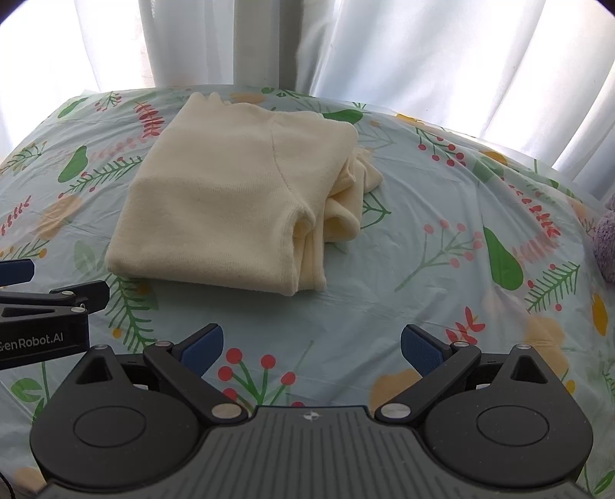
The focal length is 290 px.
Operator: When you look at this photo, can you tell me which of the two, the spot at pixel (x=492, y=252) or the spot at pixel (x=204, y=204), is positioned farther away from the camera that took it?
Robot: the spot at pixel (x=492, y=252)
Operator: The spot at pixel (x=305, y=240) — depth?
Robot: about 22.3 centimeters
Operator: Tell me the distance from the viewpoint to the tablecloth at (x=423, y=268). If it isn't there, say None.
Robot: about 25.8 centimeters
